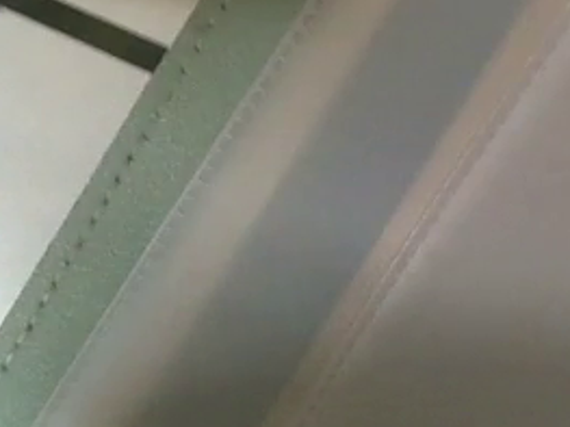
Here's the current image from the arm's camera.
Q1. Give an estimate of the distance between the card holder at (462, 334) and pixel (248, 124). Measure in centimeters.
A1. Approximately 3.6 cm

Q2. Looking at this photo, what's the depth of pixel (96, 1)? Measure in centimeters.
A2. Approximately 11.5 cm

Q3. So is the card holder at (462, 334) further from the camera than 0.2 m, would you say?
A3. No

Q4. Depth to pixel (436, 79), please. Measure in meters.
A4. Approximately 0.100 m

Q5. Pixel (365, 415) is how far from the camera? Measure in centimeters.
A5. Approximately 9.6 cm

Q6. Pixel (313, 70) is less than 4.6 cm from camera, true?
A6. No

